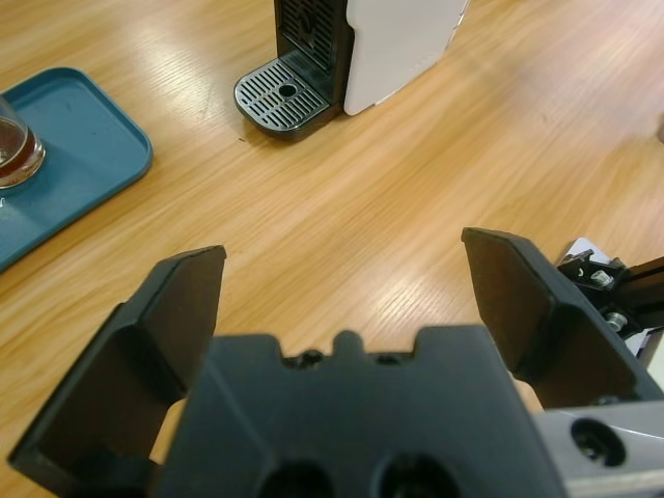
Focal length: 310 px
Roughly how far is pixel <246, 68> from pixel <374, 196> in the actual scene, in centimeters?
21.6
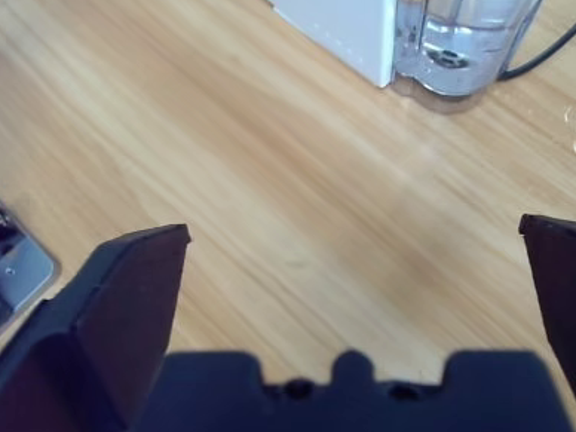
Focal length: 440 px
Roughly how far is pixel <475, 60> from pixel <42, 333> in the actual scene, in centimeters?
29.9
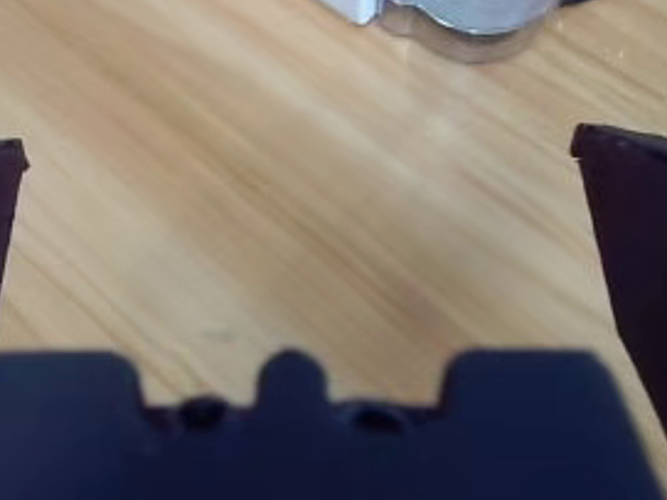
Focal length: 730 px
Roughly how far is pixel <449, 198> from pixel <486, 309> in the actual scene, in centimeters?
4.9
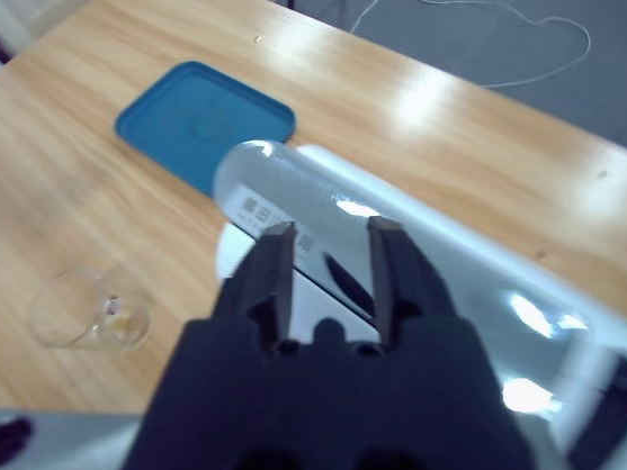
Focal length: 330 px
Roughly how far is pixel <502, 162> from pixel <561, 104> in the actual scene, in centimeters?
133.1
